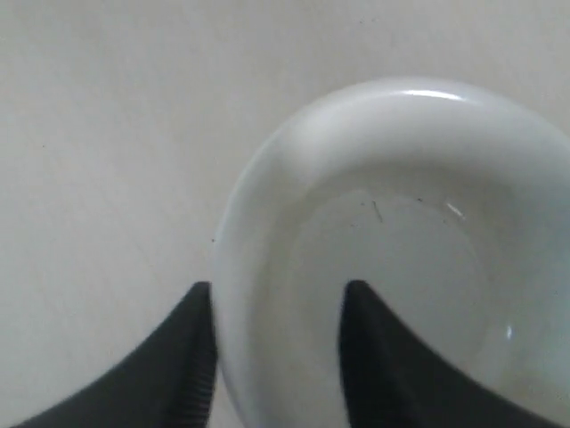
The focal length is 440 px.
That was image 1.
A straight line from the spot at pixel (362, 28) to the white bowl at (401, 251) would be 4 inches long.
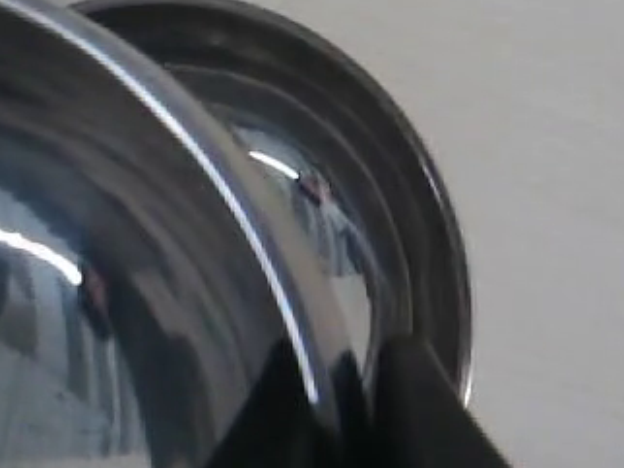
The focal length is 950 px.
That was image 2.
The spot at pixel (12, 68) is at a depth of 5 inches.
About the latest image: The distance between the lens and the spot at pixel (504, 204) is 10 inches.
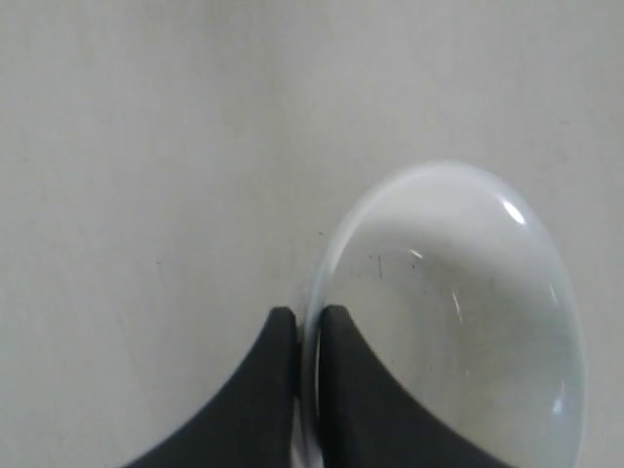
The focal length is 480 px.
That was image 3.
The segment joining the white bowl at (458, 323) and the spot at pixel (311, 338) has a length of 4 inches.
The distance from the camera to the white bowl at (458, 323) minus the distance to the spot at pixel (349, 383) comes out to 4 inches.
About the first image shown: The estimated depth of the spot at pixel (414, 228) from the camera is 6 inches.
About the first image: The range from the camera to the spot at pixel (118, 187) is 6 inches.
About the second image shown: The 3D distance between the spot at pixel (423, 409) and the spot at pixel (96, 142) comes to 3 inches.
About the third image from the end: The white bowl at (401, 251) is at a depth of 6 inches.
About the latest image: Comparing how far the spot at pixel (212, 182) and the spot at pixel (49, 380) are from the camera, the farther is the spot at pixel (212, 182).
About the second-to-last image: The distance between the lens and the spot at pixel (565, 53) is 10 inches.
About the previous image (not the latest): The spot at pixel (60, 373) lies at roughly 6 inches from the camera.
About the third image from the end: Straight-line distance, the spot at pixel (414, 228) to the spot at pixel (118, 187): 4 inches.
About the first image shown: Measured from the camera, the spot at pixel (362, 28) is 8 inches away.
